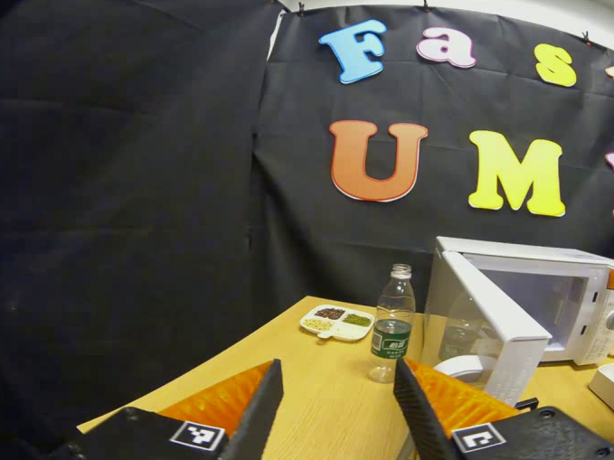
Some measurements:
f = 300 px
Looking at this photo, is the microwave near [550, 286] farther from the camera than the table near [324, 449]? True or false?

true

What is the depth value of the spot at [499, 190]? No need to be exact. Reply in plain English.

Looking through the camera, the spot at [499, 190] is about 73 cm away.

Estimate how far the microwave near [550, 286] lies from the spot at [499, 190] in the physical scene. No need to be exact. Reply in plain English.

The vector from the spot at [499, 190] to the microwave near [550, 286] has a length of 44 cm.

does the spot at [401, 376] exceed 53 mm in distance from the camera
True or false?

true

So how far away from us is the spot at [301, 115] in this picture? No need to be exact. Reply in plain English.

In camera coordinates, the spot at [301, 115] has a depth of 89 cm.

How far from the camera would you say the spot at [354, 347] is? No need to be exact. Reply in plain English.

Measured from the camera, the spot at [354, 347] is 52 cm away.

